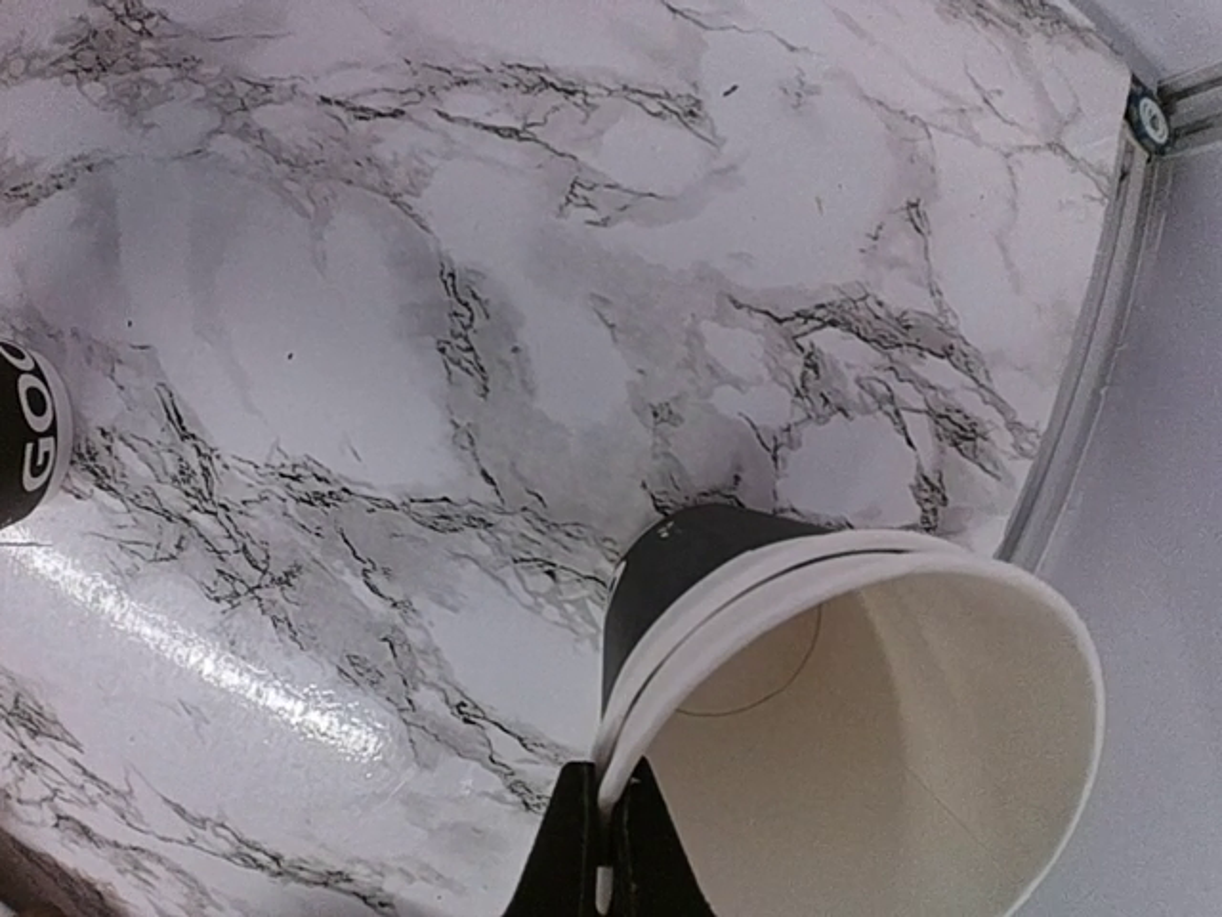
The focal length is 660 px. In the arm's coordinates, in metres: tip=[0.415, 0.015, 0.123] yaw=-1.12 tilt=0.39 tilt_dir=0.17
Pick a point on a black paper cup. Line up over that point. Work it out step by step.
Black paper cup: at (35, 415)
Where the gripper would land: (557, 589)
Error right in the picture ≈ -0.168 m
Error up in the picture ≈ 0.060 m
Picture right, in the arm's axes = (cos(yaw), sin(yaw)) = (cos(-1.12), sin(-1.12)) = (0.436, -0.900)
Picture up, in the arm's axes = (-sin(yaw), cos(yaw)) = (0.900, 0.436)
Move = error right · picture right + error up · picture up = -0.168 · (0.436, -0.900) + 0.060 · (0.900, 0.436) = (-0.019, 0.177) m
Goal = tip + move = (0.415, 0.015) + (-0.019, 0.177) = (0.396, 0.192) m
Distance to move = √((-0.019)² + 0.177²) = 0.178 m
Lined up already (within 0.02 m)? 0.178 ≥ 0.02, so no
